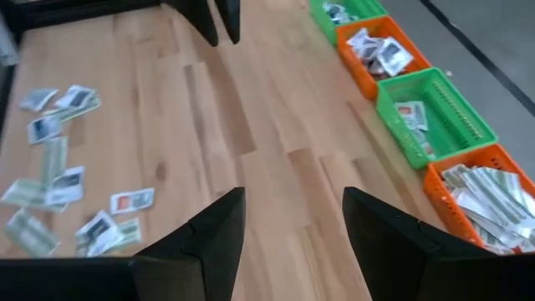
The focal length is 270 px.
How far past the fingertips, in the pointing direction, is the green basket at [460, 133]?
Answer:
308 mm.
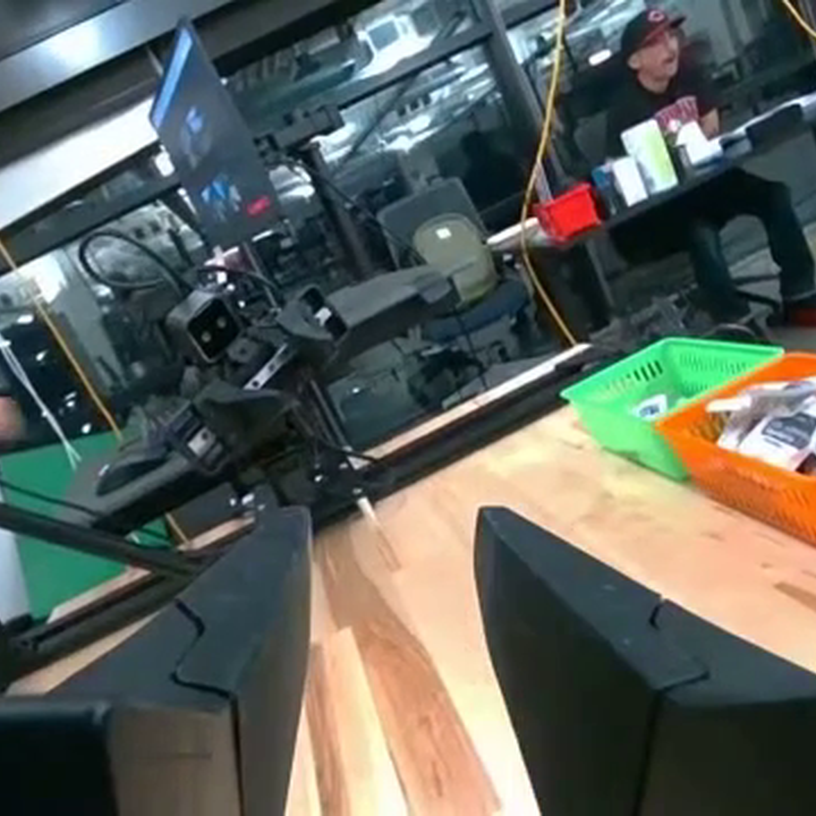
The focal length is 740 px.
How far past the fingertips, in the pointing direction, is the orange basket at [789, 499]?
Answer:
254 mm.
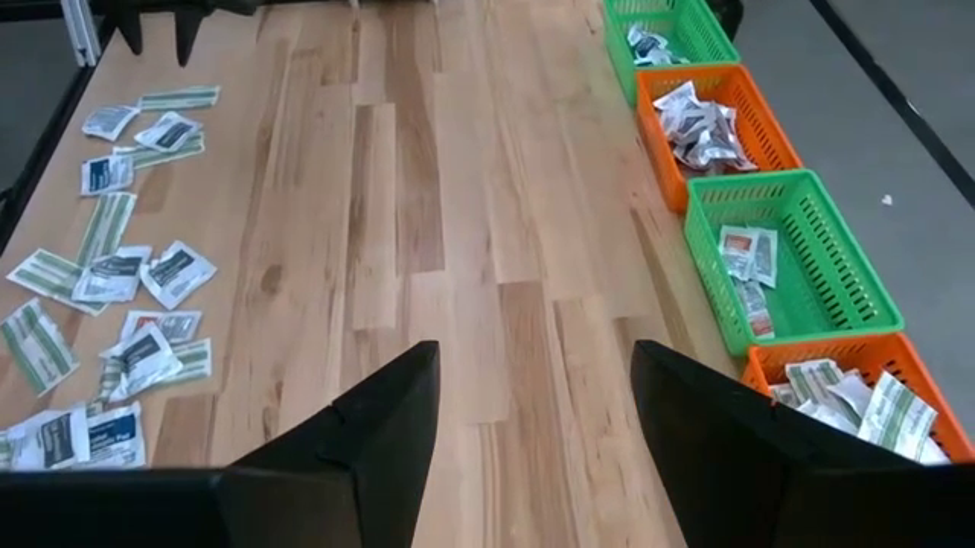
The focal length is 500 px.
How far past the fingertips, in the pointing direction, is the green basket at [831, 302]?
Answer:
267 mm.
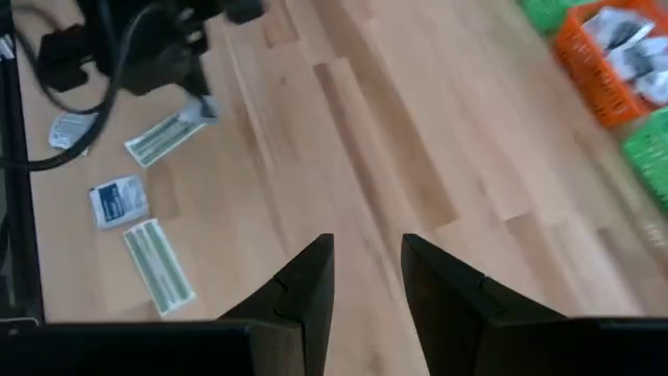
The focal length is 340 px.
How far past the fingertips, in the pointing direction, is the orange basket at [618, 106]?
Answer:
284 mm.
